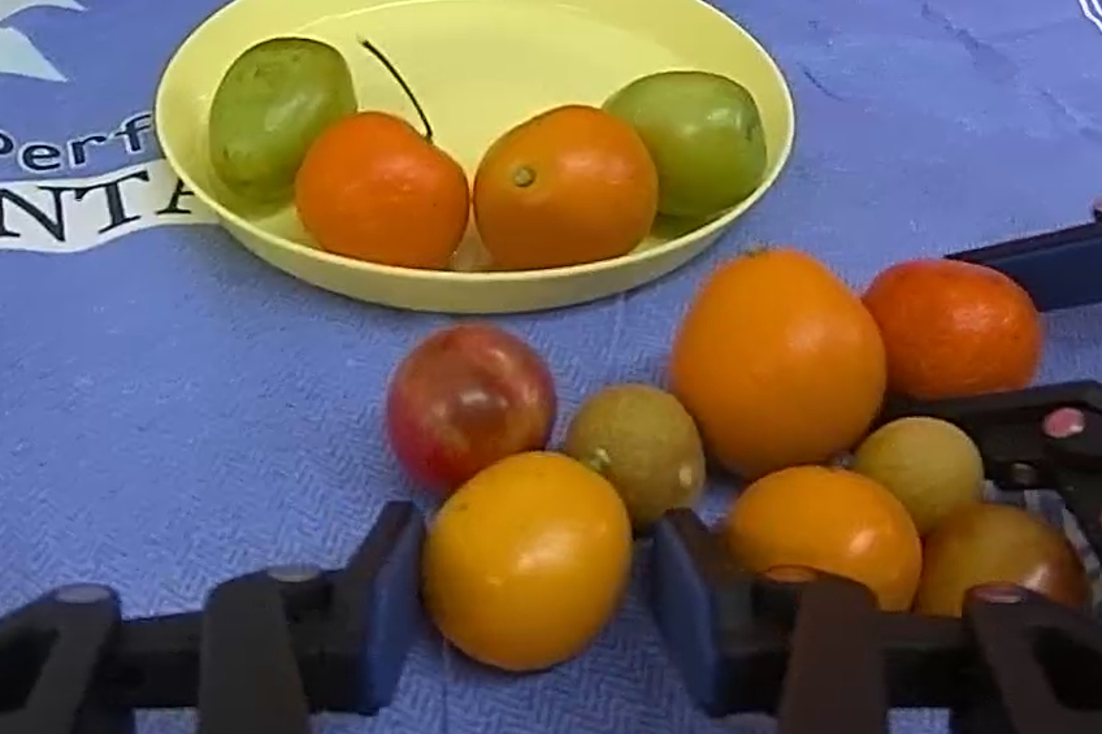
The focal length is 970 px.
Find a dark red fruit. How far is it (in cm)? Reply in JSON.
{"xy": [1006, 557], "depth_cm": 13.9}
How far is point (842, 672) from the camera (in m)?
0.081
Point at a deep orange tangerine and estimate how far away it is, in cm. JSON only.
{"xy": [954, 326], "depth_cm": 18.2}
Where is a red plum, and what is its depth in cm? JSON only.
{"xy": [469, 402], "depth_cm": 16.6}
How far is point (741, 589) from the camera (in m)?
0.109
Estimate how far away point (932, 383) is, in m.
0.184
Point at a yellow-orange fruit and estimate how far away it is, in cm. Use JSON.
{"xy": [528, 560], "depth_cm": 13.7}
